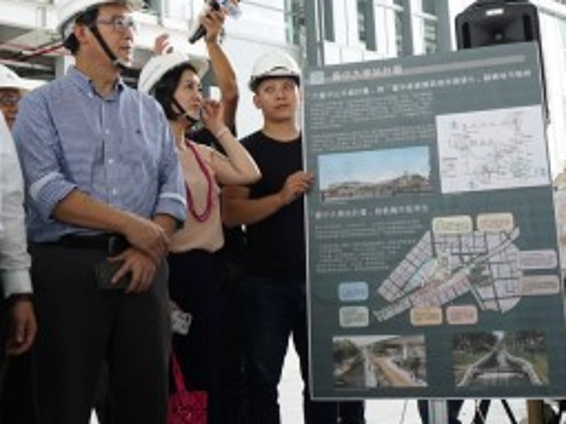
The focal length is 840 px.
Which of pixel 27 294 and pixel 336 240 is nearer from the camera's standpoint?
pixel 27 294

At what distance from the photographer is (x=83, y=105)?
8.82 ft

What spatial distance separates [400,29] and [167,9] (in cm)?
681

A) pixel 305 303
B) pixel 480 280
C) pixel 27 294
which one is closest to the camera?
pixel 27 294

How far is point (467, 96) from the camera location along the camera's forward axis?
2977 millimetres

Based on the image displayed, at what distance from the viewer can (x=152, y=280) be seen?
104 inches

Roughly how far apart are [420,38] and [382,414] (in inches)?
724

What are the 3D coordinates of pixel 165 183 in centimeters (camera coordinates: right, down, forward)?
(-41, -10, 287)

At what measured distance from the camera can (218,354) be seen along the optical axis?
323 centimetres

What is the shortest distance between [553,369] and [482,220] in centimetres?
53

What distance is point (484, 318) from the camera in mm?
2942

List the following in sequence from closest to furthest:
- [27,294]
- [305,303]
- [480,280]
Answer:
[27,294]
[480,280]
[305,303]

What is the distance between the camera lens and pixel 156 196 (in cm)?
282

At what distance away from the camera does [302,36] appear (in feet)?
63.8

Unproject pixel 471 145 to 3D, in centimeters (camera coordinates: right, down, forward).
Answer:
(66, -24, 296)

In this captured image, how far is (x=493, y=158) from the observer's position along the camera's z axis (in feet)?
9.65

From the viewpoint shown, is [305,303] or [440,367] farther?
[305,303]

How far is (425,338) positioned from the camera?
2999mm

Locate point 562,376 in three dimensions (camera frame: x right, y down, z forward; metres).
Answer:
(0.91, 0.53, 2.87)

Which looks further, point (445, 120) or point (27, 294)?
point (445, 120)

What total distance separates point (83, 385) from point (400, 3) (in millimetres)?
20511

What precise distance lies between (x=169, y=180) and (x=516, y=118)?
3.99 feet

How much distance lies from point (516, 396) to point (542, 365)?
14cm
